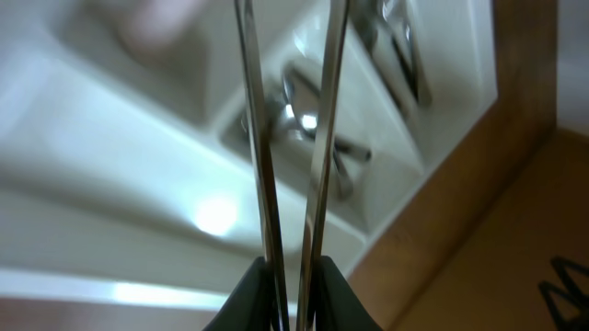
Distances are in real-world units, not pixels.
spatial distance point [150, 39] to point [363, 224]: 27.1 cm
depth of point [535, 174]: 69.5 cm
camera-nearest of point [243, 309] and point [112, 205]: Point [243, 309]
